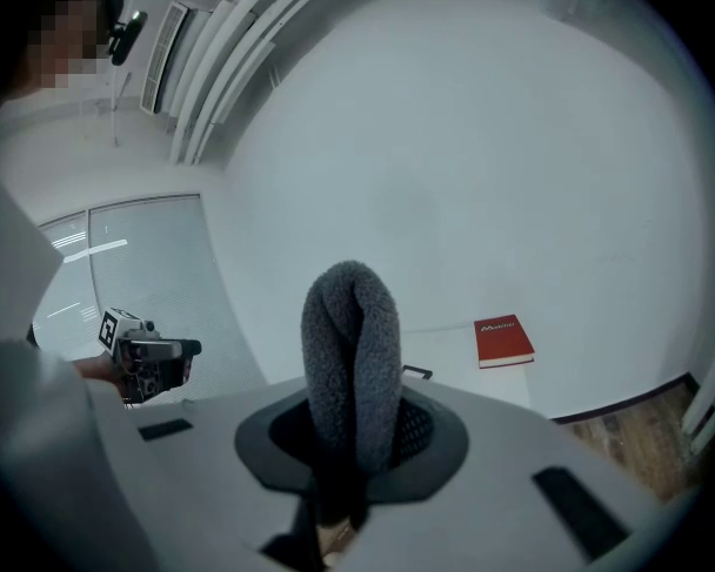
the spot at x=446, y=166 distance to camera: 55cm
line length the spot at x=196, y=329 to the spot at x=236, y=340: 36cm
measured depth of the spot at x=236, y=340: 137cm
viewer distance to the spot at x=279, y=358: 146cm
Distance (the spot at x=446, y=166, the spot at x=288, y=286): 112cm
